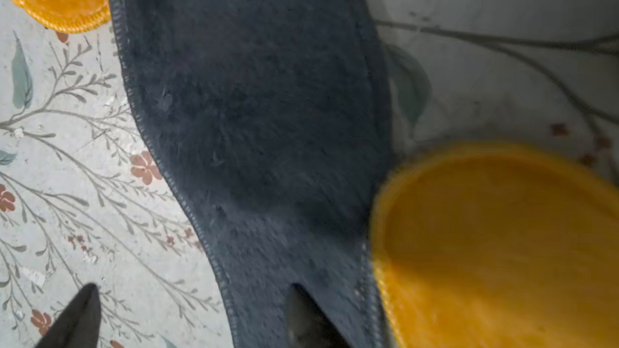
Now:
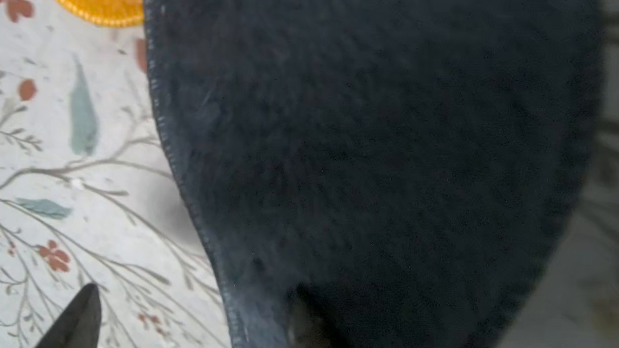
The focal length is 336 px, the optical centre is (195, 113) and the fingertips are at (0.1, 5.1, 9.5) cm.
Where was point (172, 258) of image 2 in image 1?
[88, 182]
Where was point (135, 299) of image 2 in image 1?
[65, 223]
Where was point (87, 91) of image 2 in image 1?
[24, 58]
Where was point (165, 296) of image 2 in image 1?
[86, 216]
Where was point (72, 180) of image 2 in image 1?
[15, 130]
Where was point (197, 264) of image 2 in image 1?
[105, 184]
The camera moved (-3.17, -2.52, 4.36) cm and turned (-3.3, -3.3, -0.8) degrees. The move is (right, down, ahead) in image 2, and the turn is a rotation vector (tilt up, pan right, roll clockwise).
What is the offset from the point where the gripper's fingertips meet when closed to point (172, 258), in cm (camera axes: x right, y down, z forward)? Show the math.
Same point in image 1: (88, 182)
Lens distortion: small
With the camera's turn undone = (88, 182) rotated by (3.3, 3.3, 0.8) degrees = (109, 160)
Shift in y = 160 - 258 = -98 px
Pixels from centre = 160 - 113 = 47 px
Depth = (focal length * move down - pixels from centre * move ahead) / shift = (336 * (-2.52) - 47 * 4.36) / (-98) = (-846.72 - 204.92) / (-98) = -1051.64 / (-98) = 10.7 cm
Right of the camera ≈ -0.7 cm
Down from the camera ≈ 4.3 cm
From the fingertips = (right, down, depth) - fingertips = (-0.7, 4.3, 10.7) - (0.1, 5.1, 9.5) = (-0.8, -0.8, 1.2) cm
Between the fingers? maybe
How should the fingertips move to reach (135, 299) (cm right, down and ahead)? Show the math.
Same point in image 1: (65, 223)
Lens distortion: small
With the camera's turn undone = (65, 223) rotated by (3.3, 3.3, 0.8) degrees = (87, 198)
Shift in y = 198 - 299 = -101 px
Pixels from centre = 198 - 113 = 85 px
Depth = (focal length * move down - pixels from centre * move ahead) / shift = (336 * (-2.52) - 85 * 4.36) / (-101) = (-846.72 - 370.6) / (-101) = -1217.32 / (-101) = 12.1 cm
Right of the camera ≈ -2.1 cm
Down from the camera ≈ 6.3 cm
From the fingertips = (right, down, depth) - fingertips = (-2.1, 6.3, 12.1) - (0.1, 5.1, 9.5) = (-2.2, 1.2, 2.6) cm
Between the fingers? no
